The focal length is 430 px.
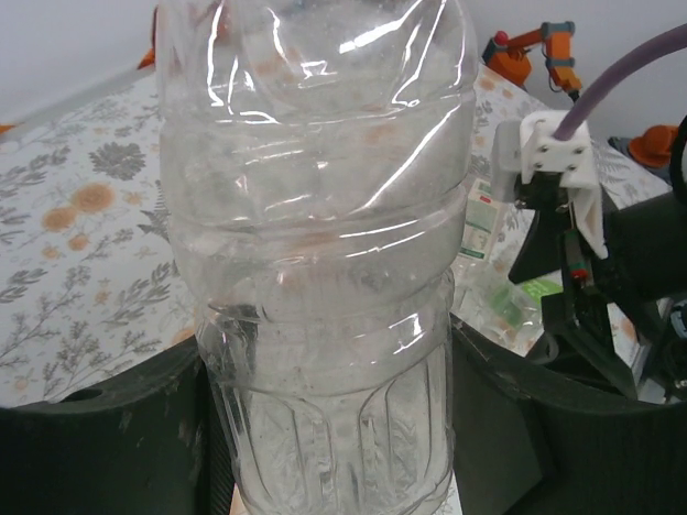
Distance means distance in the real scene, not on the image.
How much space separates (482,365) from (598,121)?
818mm

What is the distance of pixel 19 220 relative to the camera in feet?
1.452

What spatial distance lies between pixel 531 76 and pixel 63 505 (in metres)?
0.885

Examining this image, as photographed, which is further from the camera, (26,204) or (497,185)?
(26,204)

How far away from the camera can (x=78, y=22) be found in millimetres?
510

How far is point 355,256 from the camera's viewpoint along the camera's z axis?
0.085 m

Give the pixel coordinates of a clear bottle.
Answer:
(323, 272)

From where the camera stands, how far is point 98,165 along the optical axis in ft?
1.623

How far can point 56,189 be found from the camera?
0.469 metres

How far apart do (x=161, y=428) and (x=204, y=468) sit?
0.028m

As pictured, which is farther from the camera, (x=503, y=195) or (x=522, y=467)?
(x=503, y=195)

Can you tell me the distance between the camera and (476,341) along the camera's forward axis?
106 mm

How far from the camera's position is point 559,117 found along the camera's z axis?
0.732 feet

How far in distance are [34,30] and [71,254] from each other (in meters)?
0.266

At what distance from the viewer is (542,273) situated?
13.74 inches

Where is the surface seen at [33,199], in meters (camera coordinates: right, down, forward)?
(-0.334, -0.062, 0.457)

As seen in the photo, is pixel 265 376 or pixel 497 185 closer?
pixel 265 376

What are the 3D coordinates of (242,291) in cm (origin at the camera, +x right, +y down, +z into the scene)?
(-2.0, 0.7, 8.5)
